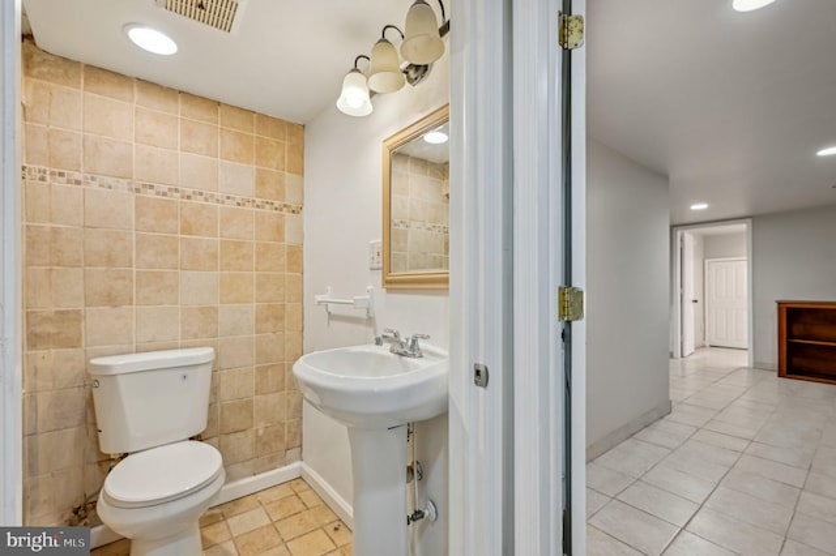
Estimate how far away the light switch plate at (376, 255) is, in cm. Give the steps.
Endpoints: (375, 240), (375, 270)
Physical span: about 14.1 cm
Span in pixels = 270 - 240 = 30 px
Focal length: about 360 px
Depth = focal length * physical span / span in pixels = 360 * 14.1 / 30 = 169.2 cm
